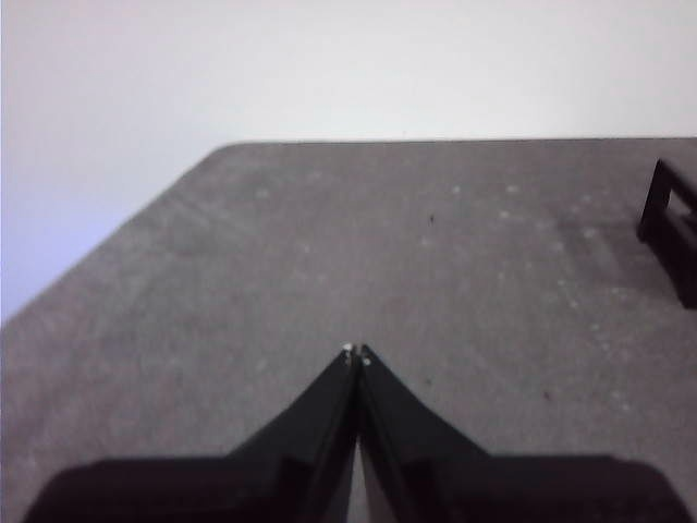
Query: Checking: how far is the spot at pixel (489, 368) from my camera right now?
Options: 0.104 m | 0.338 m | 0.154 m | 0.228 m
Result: 0.338 m
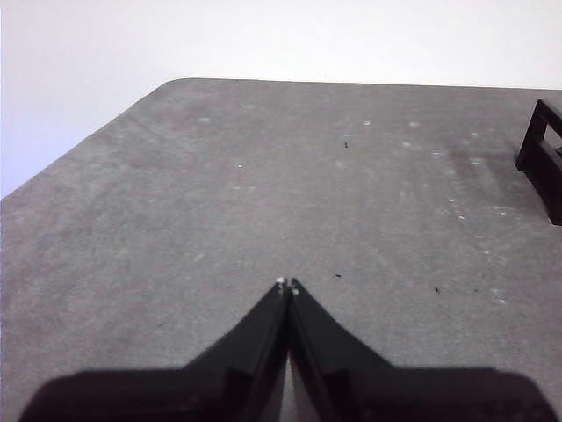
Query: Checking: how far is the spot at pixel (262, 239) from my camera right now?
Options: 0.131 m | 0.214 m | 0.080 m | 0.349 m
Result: 0.349 m
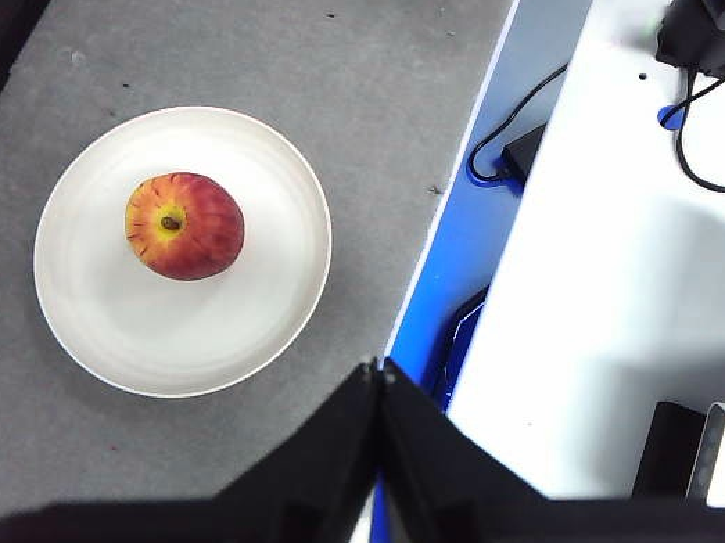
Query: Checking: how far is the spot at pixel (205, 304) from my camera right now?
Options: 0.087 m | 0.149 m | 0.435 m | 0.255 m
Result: 0.435 m
